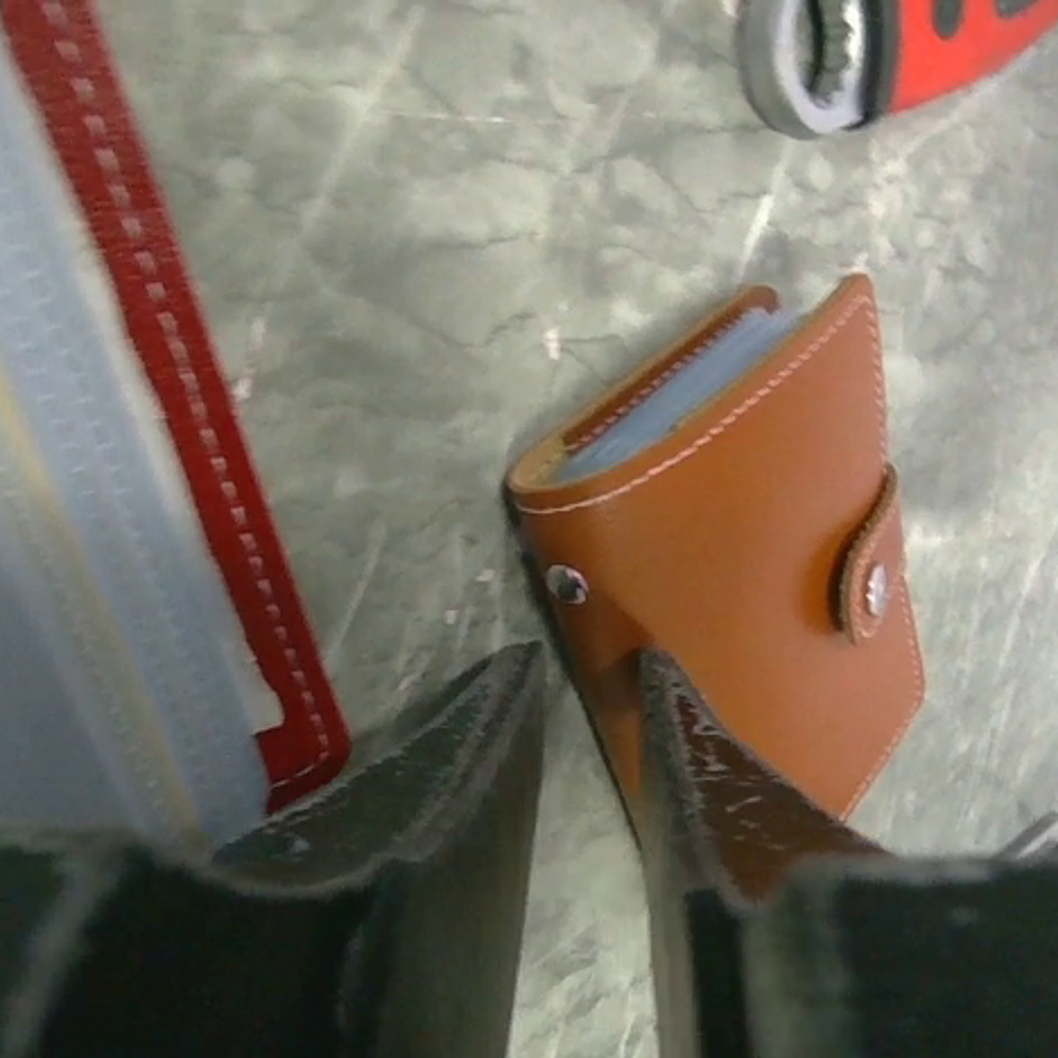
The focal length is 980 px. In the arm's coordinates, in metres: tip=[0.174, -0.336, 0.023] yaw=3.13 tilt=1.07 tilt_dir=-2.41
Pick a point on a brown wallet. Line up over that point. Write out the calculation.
Brown wallet: pixel (706, 498)
Going straight down, the gripper lands at: (588, 663)
Offset right in the picture: about 0.012 m
Offset up in the picture: about 0.025 m
Picture right, in the arm's axes = (cos(yaw), sin(yaw)) = (cos(3.13), sin(3.13)) = (-1.000, 0.012)
Picture up, in the arm's axes = (-sin(yaw), cos(yaw)) = (-0.012, -1.000)
Move = offset right * picture right + offset up * picture up = 0.012 * (-1.000, 0.012) + 0.025 * (-0.012, -1.000) = (-0.012, -0.025) m
Target = tip + move = (0.174, -0.336) + (-0.012, -0.025) = (0.162, -0.361) m
Distance to move = sqrt((-0.012)^2 + (-0.025)^2) = 0.028 m
Lined up already (within 0.02 m)? 0.028 >= 0.02, so no
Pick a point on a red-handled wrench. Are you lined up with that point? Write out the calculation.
Red-handled wrench: pixel (900, 50)
Going straight down, the gripper lands at: (588, 663)
Offset right in the picture: about 0.079 m
Offset up in the picture: about 0.099 m
Picture right, in the arm's axes = (cos(yaw), sin(yaw)) = (cos(3.13), sin(3.13)) = (-1.000, 0.012)
Picture up, in the arm's axes = (-sin(yaw), cos(yaw)) = (-0.012, -1.000)
Move = offset right * picture right + offset up * picture up = 0.079 * (-1.000, 0.012) + 0.099 * (-0.012, -1.000) = (-0.080, -0.098) m
Target = tip + move = (0.174, -0.336) + (-0.080, -0.098) = (0.094, -0.434) m
Distance to move = sqrt((-0.080)^2 + (-0.098)^2) = 0.127 m
Lined up (within 0.02 m)? 0.127 >= 0.02, so no
